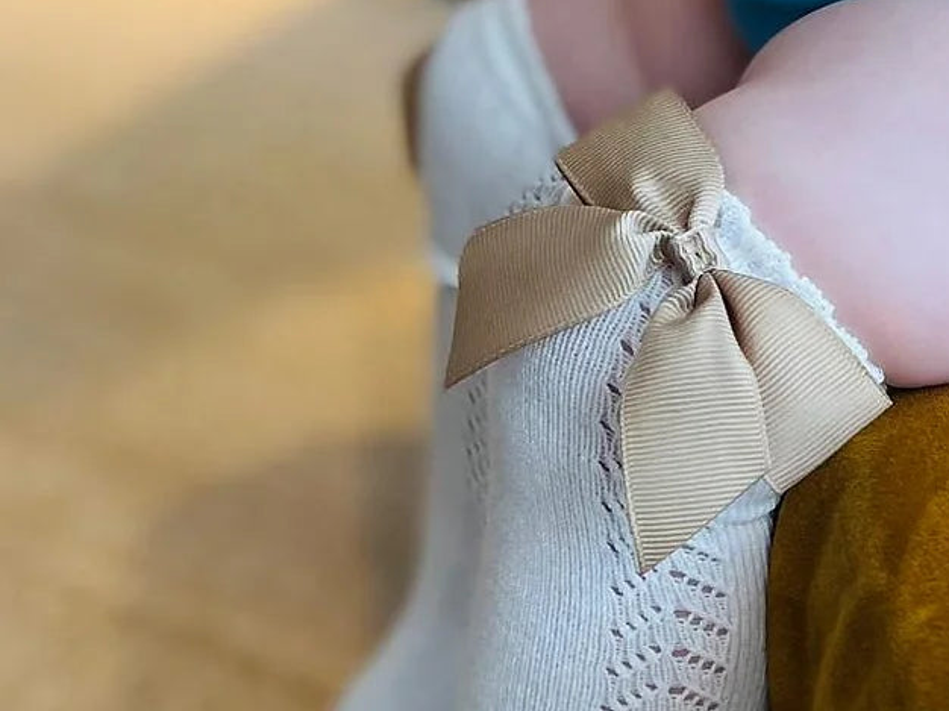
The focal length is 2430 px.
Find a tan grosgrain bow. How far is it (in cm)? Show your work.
Pixel: (693, 347)
Edges: (561, 156), (789, 484)
Size in pixels = √((789 - 561)² + (484 - 156)²) = 399 px
True size ≈ 8.5 cm
Depth = focal length × true size / size in pixels = 2430 × 8.5 / 399 = 51.8 cm
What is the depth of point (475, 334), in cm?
53.6
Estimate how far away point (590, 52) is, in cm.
64.9
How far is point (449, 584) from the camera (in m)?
0.72
